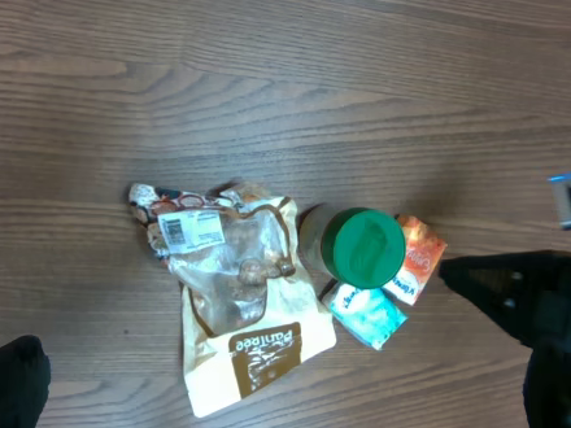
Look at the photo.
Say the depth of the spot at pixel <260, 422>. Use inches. About 16.6 inches.
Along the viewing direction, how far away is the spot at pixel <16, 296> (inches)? About 13.6 inches.
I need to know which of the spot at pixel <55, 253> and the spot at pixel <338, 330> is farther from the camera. The spot at pixel <338, 330>.
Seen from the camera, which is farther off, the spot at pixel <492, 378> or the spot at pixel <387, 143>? The spot at pixel <492, 378>.
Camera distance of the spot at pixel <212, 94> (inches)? About 15.0 inches.
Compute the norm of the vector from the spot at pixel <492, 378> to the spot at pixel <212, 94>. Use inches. About 17.7 inches.
